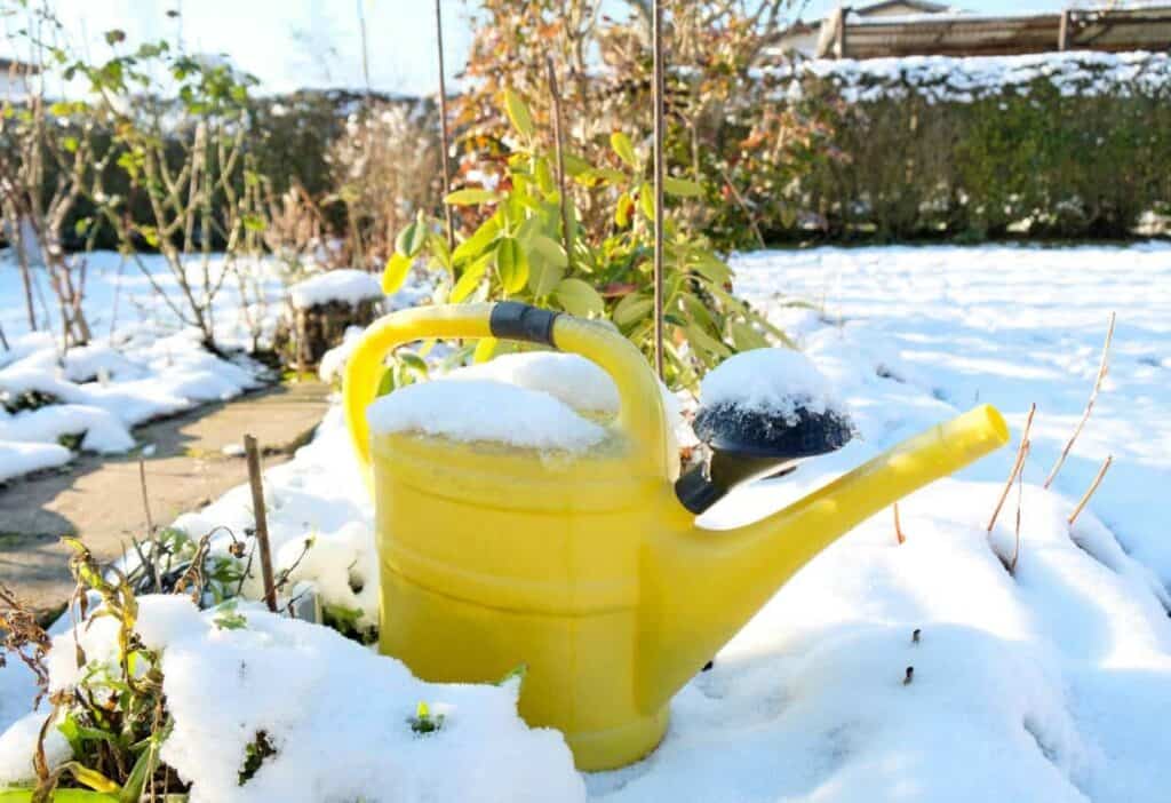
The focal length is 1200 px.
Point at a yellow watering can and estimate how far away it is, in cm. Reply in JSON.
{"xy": [592, 537], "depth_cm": 103.4}
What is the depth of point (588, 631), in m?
1.059
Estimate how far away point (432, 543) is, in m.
1.083
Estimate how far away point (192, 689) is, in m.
0.869
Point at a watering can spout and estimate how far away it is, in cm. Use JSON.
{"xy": [781, 546], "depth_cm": 104.8}
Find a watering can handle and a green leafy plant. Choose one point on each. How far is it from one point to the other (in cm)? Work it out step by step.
Watering can handle: at (525, 330), depth ≈ 108.9 cm
Green leafy plant: at (583, 259), depth ≈ 200.7 cm
Difference in the image plane ≈ 17.9 cm
Depth difference = 200.7 − 108.9 = 91.8 cm
Distance = √(difference in the image plane² + depth difference²) = √(17.9² + 91.8²) = 93.5 cm
